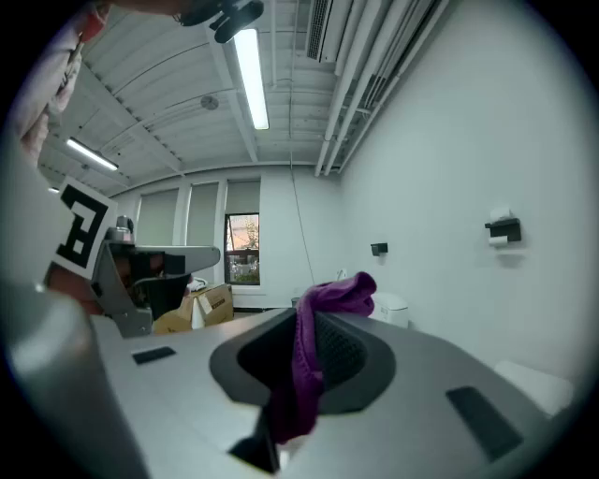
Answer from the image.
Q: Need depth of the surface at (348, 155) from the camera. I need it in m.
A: I'd estimate 1.996 m.
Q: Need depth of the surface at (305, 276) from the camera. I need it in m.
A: I'd estimate 2.401 m.
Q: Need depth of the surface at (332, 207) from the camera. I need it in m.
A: I'd estimate 2.578 m.
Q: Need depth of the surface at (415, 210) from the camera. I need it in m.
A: I'd estimate 0.972 m.
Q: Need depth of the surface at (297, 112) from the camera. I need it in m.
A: I'd estimate 1.587 m.
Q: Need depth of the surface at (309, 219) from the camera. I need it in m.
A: I'd estimate 2.520 m.
